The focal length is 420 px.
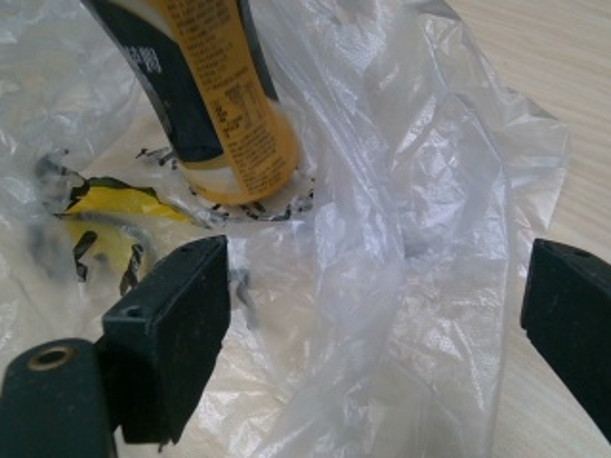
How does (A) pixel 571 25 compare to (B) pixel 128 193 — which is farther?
(A) pixel 571 25

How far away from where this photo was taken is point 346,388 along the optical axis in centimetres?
15.6

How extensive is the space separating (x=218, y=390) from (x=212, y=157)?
0.332ft

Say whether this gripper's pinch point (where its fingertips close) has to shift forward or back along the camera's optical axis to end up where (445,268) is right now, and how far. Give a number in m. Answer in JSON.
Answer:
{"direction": "forward", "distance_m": 0.061}

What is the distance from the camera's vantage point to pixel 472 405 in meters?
0.139

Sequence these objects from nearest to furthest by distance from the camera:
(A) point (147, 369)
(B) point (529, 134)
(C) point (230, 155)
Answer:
1. (A) point (147, 369)
2. (C) point (230, 155)
3. (B) point (529, 134)

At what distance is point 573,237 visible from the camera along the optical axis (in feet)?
0.635

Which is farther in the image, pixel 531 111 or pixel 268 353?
pixel 531 111

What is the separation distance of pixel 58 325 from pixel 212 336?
0.510ft

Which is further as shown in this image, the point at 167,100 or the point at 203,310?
the point at 167,100

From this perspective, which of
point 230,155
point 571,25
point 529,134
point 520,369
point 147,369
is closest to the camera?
point 147,369

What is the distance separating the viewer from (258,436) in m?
0.159

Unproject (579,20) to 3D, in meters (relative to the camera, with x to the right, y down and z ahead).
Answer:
(0.205, -0.157, 0.294)

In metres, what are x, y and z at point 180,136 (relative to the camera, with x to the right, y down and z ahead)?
(-0.055, -0.041, 0.190)

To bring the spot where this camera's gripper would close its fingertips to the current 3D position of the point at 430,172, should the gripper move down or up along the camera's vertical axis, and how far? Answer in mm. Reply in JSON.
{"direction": "up", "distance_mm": 33}

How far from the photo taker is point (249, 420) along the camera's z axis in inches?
6.42

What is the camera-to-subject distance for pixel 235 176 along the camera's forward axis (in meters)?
0.201

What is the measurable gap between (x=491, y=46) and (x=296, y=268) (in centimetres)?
22.4

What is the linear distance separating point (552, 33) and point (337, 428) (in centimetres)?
30.7

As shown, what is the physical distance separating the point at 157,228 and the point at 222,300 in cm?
12.4

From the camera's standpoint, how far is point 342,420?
5.81 inches

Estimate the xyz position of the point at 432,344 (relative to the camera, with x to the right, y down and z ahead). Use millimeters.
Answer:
(49, 44, 155)

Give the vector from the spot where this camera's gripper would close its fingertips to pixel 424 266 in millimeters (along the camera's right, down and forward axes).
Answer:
(35, 10, 65)

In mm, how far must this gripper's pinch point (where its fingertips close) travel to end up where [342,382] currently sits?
69

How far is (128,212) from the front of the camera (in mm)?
206

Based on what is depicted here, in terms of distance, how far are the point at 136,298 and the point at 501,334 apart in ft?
0.431

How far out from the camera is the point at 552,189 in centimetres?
20.6
